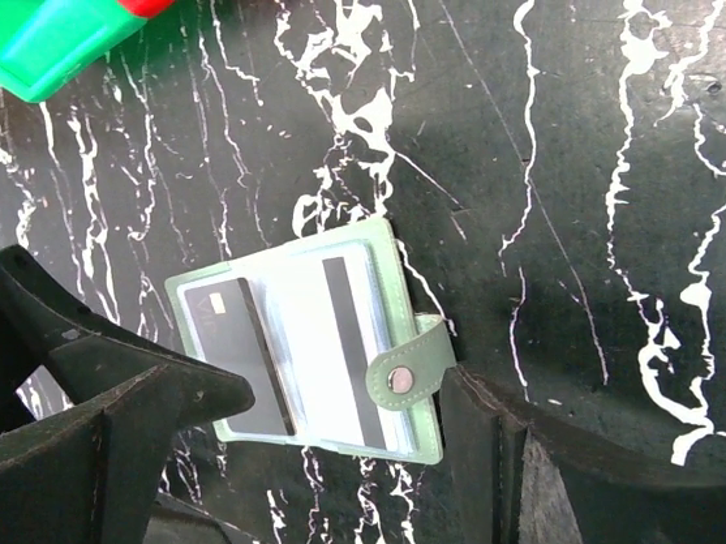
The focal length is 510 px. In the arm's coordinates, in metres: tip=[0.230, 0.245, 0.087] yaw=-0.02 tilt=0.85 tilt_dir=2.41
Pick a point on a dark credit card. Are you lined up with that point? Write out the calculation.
Dark credit card: pixel (222, 307)
Where the gripper would land, going straight down: (430, 311)
Error right in the image ~ -0.113 m
Error up in the image ~ -0.022 m
Image right, in the arm's axes = (cos(yaw), sin(yaw)) = (cos(-0.02), sin(-0.02)) = (1.000, -0.020)
Image up, in the arm's axes = (-sin(yaw), cos(yaw)) = (0.020, 1.000)
Move = error right * image right + error up * image up = -0.113 * (1.000, -0.020) + (-0.022) * (0.020, 1.000) = (-0.113, -0.020) m
Target = tip + move = (0.230, 0.245) + (-0.113, -0.020) = (0.117, 0.225) m
Distance to move = sqrt((-0.113)**2 + (-0.020)**2) = 0.115 m
Lined up (within 0.02 m)? 0.115 >= 0.02, so no
